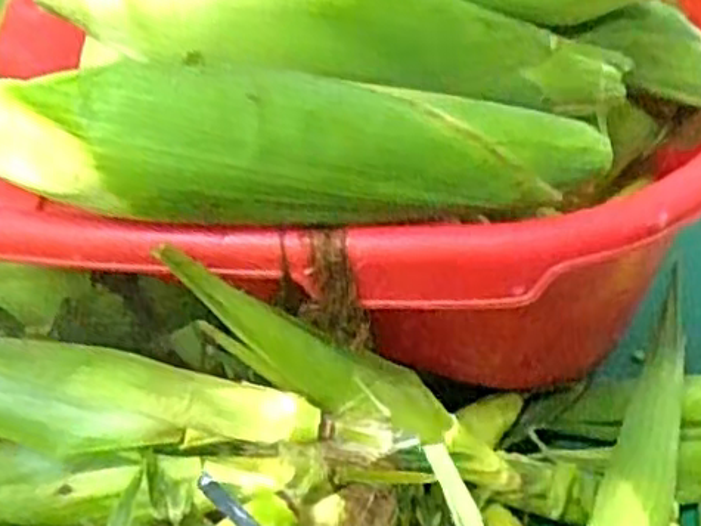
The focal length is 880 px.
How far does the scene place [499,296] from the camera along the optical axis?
390 millimetres

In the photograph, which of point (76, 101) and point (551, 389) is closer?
point (76, 101)

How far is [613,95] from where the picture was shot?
1.399ft

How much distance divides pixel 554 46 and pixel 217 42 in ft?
0.509

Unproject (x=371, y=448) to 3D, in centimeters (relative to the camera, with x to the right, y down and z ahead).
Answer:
(1.0, 8.8, 41.7)

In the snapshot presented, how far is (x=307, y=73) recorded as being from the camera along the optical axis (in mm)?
377

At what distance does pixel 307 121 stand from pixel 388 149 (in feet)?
0.114

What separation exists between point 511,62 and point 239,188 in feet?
0.458

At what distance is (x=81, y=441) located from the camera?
436 mm

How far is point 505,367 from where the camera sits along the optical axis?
508 mm

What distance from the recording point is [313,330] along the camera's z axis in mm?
413

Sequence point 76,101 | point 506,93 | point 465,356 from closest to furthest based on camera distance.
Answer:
point 76,101, point 506,93, point 465,356

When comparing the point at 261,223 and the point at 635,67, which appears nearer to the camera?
the point at 261,223

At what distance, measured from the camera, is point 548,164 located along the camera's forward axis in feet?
1.197

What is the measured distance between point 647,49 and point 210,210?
23.9 centimetres

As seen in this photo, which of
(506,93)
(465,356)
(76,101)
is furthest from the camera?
(465,356)

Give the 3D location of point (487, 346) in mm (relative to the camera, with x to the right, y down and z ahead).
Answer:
(76, 46, 492)

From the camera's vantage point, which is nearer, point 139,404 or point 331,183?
point 331,183

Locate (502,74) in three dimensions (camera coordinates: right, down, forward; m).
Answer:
(0.069, -0.085, 0.401)

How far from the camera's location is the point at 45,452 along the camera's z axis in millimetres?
436

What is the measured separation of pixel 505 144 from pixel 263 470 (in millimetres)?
185

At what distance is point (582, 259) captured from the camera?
381mm

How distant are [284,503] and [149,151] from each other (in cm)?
16.1
